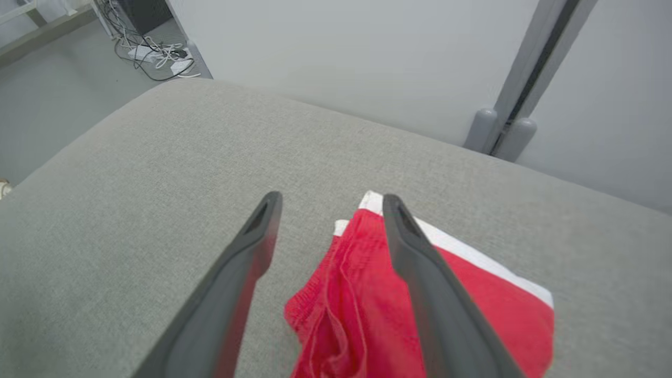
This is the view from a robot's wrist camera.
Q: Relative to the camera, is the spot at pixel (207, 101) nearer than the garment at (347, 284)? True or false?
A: False
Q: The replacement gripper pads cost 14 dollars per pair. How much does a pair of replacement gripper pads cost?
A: 14 dollars
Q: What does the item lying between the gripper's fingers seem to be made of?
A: It seems to be made of soft fabric.
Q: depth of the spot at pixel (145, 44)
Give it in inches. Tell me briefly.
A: The spot at pixel (145, 44) is at a depth of 61 inches.
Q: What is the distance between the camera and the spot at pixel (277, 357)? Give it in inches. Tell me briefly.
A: The camera is separated from the spot at pixel (277, 357) by 7 inches.
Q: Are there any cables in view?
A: Yes, there are some tangled cables near the top left.
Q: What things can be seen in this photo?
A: There is a red and white cloth item on a grey surface, two dark gripper fingers, pale panels behind, and some cables and a dark object on the floor.
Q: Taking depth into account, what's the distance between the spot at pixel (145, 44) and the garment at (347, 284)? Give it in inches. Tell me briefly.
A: The straight-line distance between the spot at pixel (145, 44) and the garment at (347, 284) is 81 inches.
